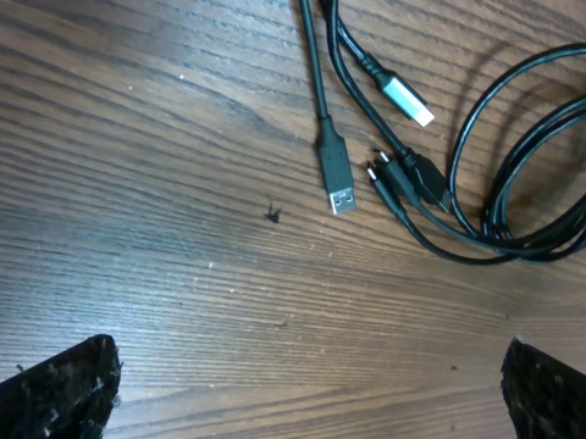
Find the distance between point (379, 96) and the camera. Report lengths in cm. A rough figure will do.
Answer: The z-distance from the camera to point (379, 96) is 19 centimeters.
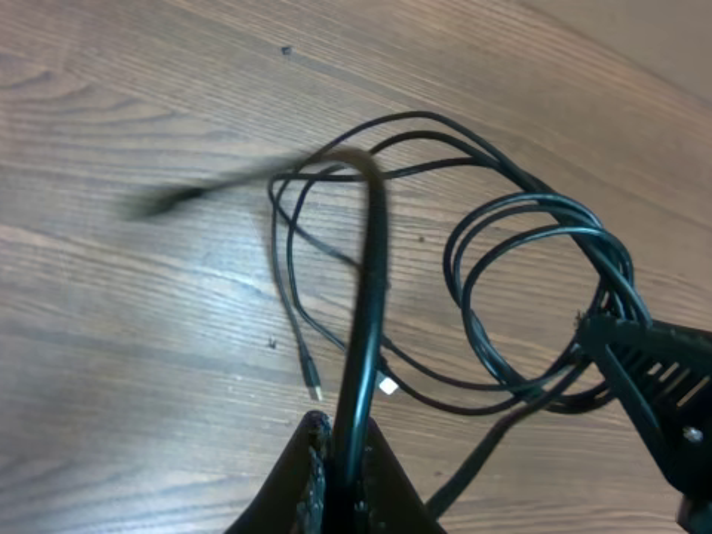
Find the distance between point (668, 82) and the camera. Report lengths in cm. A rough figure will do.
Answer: The z-distance from the camera to point (668, 82) is 64 centimeters.
